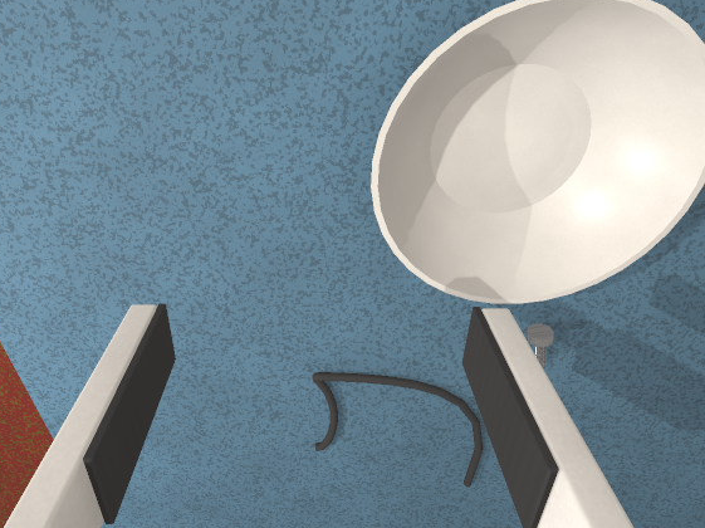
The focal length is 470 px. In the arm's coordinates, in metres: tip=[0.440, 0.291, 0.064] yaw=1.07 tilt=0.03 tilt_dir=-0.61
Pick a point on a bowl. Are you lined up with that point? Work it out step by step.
Bowl: at (543, 146)
Spot straight below the gripper: (319, 136)
Error right in the picture ≈ 0.109 m
Error up in the picture ≈ -0.004 m
Picture right, in the arm's axes = (cos(yaw), sin(yaw)) = (cos(1.07), sin(1.07)) = (0.480, 0.877)
Picture up, in the arm's axes = (-sin(yaw), cos(yaw)) = (-0.877, 0.480)
Move = error right × picture right + error up × picture up = 0.109 × (0.480, 0.877) + (-0.004) × (-0.877, 0.480) = (0.056, 0.094) m
Goal = tip + move = (0.440, 0.291) + (0.056, 0.094) = (0.496, 0.385) m
Length of the move = √(0.056² + 0.094²) = 0.109 m
Lined up (within 0.02 m)? 0.109 ≥ 0.02, so no
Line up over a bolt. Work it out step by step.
Bolt: at (541, 340)
Spot straight below the gripper: (319, 136)
Error right in the picture ≈ 0.131 m
Error up in the picture ≈ -0.121 m
Picture right, in the arm's axes = (cos(yaw), sin(yaw)) = (cos(1.07), sin(1.07)) = (0.480, 0.877)
Picture up, in the arm's axes = (-sin(yaw), cos(yaw)) = (-0.877, 0.480)
Move = error right × picture right + error up × picture up = 0.131 × (0.480, 0.877) + (-0.121) × (-0.877, 0.480) = (0.169, 0.057) m
Goal = tip + move = (0.440, 0.291) + (0.169, 0.057) = (0.609, 0.348) m
Length of the move = √(0.169² + 0.057²) = 0.178 m
Already lined up (within 0.02 m)? 0.178 ≥ 0.02, so no
